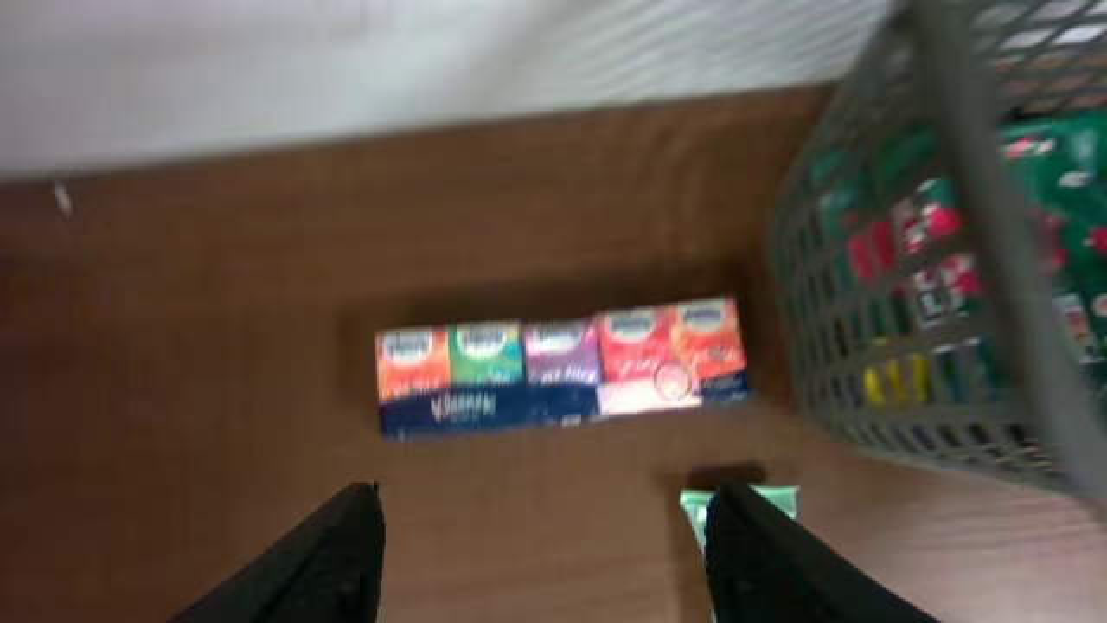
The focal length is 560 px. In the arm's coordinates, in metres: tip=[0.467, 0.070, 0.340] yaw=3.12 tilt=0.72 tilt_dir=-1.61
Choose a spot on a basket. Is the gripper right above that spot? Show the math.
Basket: pixel (940, 374)
Where the gripper would land: (543, 476)
Offset right in the image ≈ 0.176 m
Offset up in the image ≈ 0.049 m
Image right, in the arm's axes = (cos(yaw), sin(yaw)) = (cos(3.12), sin(3.12)) = (-1.000, 0.022)
Image up, in the arm's axes = (-sin(yaw), cos(yaw)) = (-0.022, -1.000)
Move = offset right * image right + offset up * image up = 0.176 * (-1.000, 0.022) + 0.049 * (-0.022, -1.000) = (-0.177, -0.045) m
Goal = tip + move = (0.467, 0.070) + (-0.177, -0.045) = (0.290, 0.025) m
Length of the move = sqrt((-0.177)^2 + (-0.045)^2) = 0.183 m
Lined up (within 0.02 m)? 0.183 >= 0.02, so no
